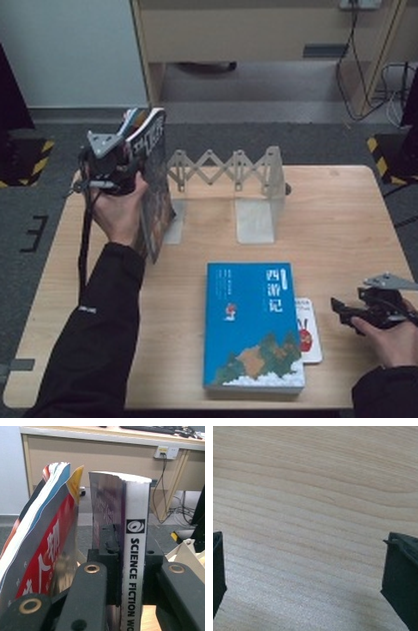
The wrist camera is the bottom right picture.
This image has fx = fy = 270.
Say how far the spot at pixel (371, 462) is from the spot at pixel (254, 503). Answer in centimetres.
7.8 cm

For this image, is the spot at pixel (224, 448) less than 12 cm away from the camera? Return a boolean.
false

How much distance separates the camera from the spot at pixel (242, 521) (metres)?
0.151 m

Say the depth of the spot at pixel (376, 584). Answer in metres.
0.136 m

